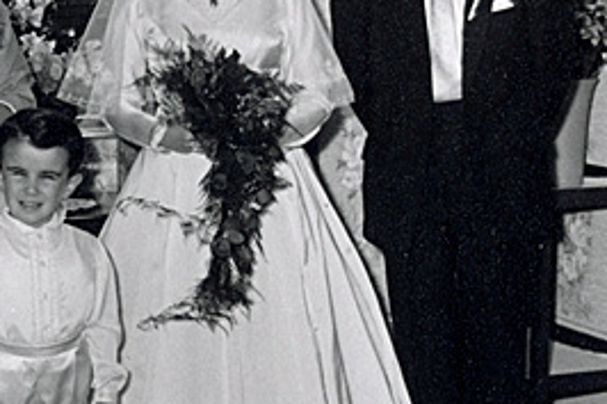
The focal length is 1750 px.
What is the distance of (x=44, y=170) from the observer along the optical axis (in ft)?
11.7

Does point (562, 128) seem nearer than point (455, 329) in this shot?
No

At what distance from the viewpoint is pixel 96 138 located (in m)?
5.08

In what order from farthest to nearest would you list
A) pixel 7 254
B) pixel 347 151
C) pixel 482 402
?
pixel 347 151 > pixel 482 402 > pixel 7 254

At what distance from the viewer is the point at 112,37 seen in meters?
4.10

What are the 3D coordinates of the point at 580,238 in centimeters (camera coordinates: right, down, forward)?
(86, 11, 551)

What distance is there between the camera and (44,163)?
3563 millimetres

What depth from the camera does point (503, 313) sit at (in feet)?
13.7

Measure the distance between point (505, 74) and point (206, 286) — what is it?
2.81 ft

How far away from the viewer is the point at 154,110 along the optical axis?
3995mm

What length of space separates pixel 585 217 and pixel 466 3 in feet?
5.10

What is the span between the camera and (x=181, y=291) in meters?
3.99

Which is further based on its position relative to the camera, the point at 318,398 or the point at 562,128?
the point at 562,128

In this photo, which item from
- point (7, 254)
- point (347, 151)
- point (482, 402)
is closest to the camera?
point (7, 254)

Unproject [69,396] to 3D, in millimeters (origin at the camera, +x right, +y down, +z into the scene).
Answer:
(-494, 410, 3675)

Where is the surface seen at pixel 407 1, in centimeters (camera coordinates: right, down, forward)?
(24, -47, 412)

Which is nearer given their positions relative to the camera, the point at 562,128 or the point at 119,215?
the point at 119,215

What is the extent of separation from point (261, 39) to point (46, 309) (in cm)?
86

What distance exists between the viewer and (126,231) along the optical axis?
4061 millimetres

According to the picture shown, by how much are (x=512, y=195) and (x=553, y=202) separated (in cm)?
29

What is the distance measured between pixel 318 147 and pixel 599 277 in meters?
0.96

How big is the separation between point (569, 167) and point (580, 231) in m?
0.61

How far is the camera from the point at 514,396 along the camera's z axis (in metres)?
4.28
